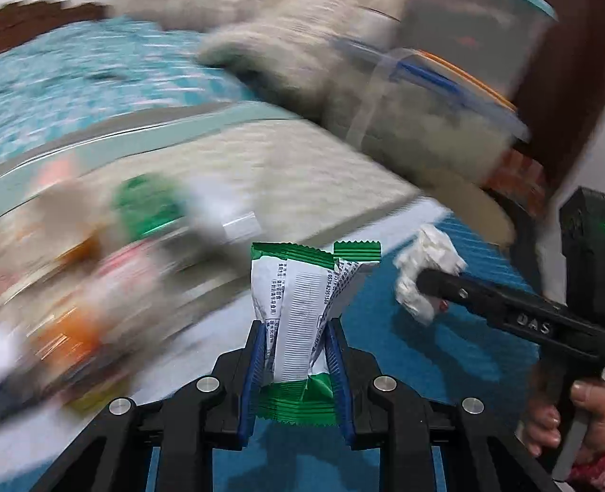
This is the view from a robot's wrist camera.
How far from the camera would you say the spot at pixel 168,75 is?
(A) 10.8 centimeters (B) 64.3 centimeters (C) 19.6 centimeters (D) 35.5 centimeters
B
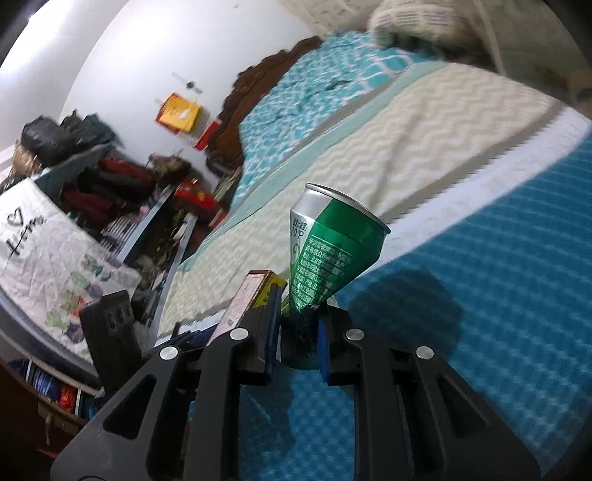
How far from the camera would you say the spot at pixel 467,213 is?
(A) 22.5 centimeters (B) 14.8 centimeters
B
